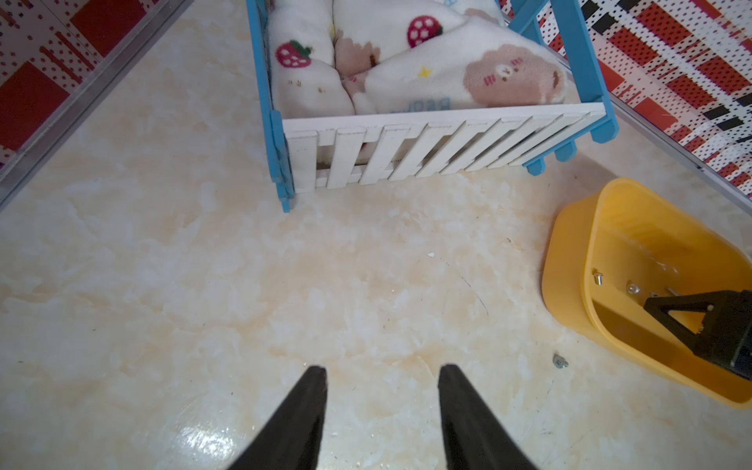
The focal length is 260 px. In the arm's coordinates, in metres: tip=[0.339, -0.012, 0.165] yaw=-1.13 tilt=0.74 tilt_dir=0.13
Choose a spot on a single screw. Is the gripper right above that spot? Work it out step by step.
Single screw: pixel (560, 361)
Going straight down, the gripper lands at: (334, 330)
Gap right in the picture ≈ 0.251 m
Gap up in the picture ≈ -0.039 m
Picture right, in the arm's axes = (cos(yaw), sin(yaw)) = (cos(-1.13), sin(-1.13)) = (0.427, -0.904)
Picture up, in the arm's axes = (-sin(yaw), cos(yaw)) = (0.904, 0.427)
Move = gap right × picture right + gap up × picture up = 0.251 × (0.427, -0.904) + (-0.039) × (0.904, 0.427) = (0.072, -0.244) m
Target = tip + move = (0.339, -0.012) + (0.072, -0.244) = (0.411, -0.256) m
Length of the move = √(0.072² + (-0.244)²) = 0.254 m
Lined up (within 0.02 m)? 0.254 ≥ 0.02, so no
